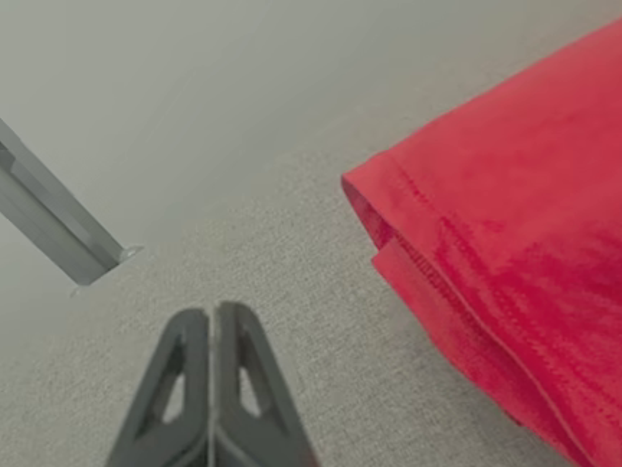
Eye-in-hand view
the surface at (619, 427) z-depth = 0.17 m
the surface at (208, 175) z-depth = 0.76 m
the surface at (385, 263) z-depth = 0.24 m
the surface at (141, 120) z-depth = 0.72 m
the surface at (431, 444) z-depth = 0.23 m
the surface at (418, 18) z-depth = 0.72 m
